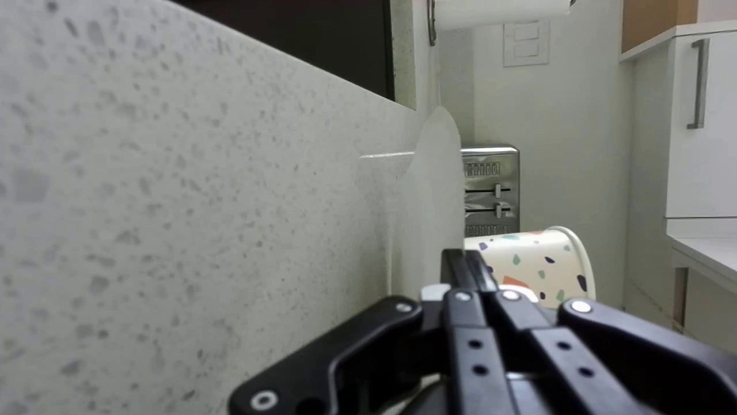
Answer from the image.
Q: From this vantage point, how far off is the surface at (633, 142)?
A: ~43.8 inches
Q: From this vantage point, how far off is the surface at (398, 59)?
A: ~25.6 inches
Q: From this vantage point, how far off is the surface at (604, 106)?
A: ~45.9 inches
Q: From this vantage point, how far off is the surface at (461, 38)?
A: ~47.6 inches
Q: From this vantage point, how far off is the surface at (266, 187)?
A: ~6.0 inches
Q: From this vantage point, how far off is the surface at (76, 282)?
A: ~3.0 inches
